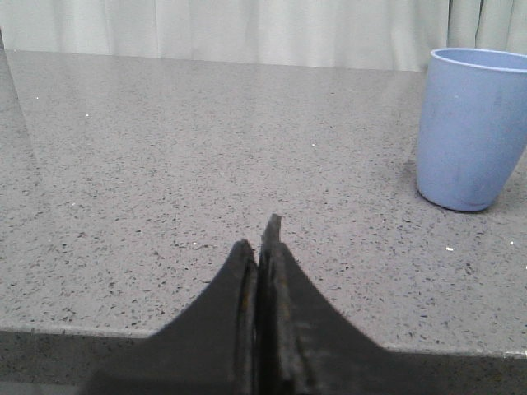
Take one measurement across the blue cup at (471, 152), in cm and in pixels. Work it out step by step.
Real span ≈ 12.0 cm
Edges: (467, 210), (479, 49)
Apparent span = √((479 - 467)² + (210 - 49)²) = 161 px
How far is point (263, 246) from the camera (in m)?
0.115
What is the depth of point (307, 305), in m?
0.078
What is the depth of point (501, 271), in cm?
23.9
